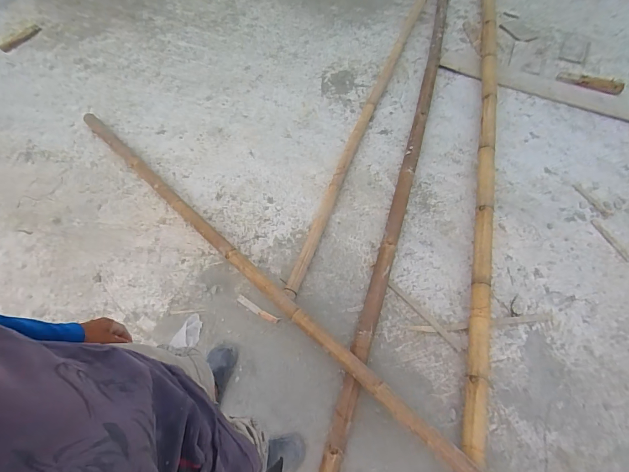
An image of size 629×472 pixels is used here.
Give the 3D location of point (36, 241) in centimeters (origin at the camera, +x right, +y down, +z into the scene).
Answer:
(-127.5, 2.6, 160.7)

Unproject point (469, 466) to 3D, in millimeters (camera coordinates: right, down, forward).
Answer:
(438, 653, 994)

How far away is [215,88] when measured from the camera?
6.761ft

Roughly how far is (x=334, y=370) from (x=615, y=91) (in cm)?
215.1

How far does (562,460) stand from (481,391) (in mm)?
326

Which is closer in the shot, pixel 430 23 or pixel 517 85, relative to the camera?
pixel 517 85

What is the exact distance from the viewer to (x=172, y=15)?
236.0cm

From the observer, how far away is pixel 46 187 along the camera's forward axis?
177.2 cm

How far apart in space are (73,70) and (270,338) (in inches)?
85.13

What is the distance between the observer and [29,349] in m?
0.301

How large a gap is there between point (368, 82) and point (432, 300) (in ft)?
4.411

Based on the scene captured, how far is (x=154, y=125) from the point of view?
6.413 ft

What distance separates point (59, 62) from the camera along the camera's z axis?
223.9 cm

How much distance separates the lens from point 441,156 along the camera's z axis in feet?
5.828

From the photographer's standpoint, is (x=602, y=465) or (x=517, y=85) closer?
(x=602, y=465)

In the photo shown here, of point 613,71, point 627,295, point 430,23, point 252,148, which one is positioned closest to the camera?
point 627,295

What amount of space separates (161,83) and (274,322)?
65.35 inches

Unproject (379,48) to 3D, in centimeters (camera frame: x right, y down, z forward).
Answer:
(40.6, -118.0, 220.4)

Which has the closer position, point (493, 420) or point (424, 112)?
point (493, 420)

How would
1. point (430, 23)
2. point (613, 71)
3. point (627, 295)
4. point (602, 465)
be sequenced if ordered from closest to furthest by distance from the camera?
point (602, 465), point (627, 295), point (613, 71), point (430, 23)

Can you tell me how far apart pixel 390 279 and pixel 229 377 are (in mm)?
726

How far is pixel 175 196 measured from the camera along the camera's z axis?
5.368 ft

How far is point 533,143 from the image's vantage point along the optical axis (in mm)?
1805
